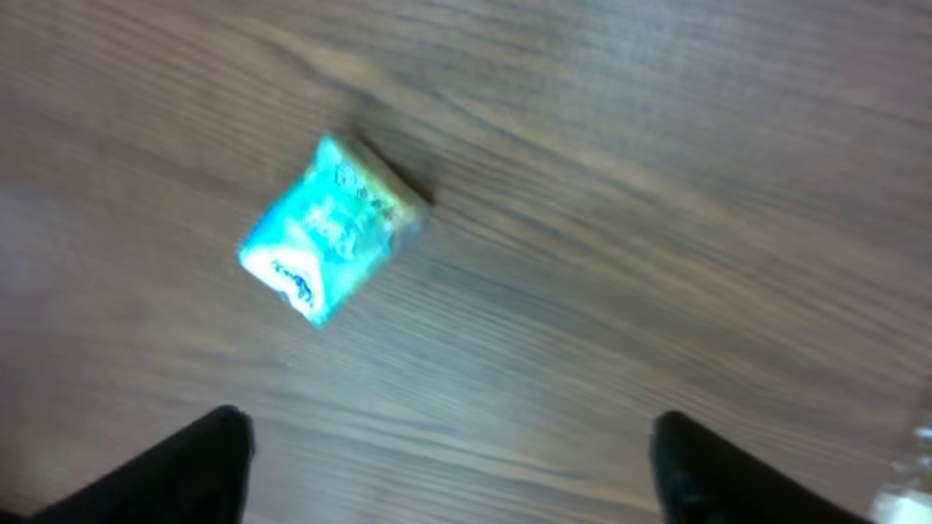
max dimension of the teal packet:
7.4 cm
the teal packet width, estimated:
4.8 cm
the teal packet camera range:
19.2 cm
